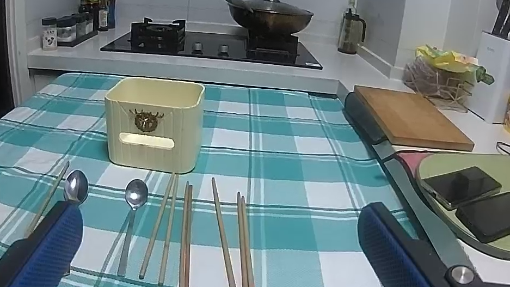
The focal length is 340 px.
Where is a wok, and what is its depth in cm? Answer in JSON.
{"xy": [271, 16], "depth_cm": 110.3}
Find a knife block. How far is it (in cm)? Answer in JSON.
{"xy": [495, 57], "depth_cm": 70.6}
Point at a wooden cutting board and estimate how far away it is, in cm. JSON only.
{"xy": [407, 116], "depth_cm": 67.3}
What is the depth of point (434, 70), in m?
0.861
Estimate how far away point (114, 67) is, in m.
1.001
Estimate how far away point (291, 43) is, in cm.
119.0
